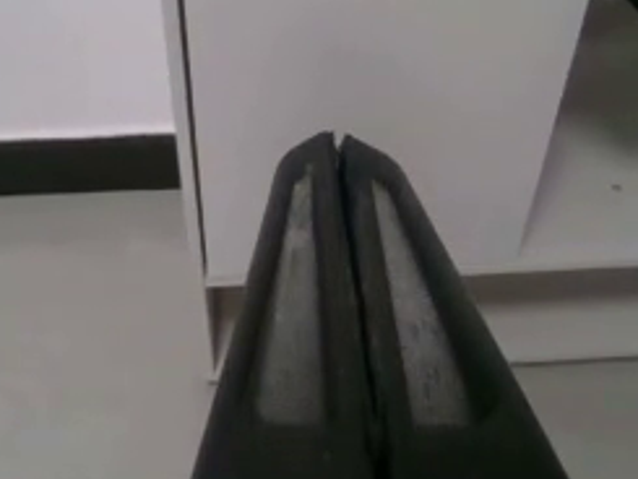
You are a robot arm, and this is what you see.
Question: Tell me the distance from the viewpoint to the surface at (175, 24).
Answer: about 41.5cm

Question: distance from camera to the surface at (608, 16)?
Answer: about 74.1cm

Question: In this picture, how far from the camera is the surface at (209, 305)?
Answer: about 58.9cm

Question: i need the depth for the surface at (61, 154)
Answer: about 73.0cm

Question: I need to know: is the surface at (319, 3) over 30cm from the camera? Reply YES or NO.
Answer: YES

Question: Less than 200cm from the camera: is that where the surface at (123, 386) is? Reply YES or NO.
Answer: YES

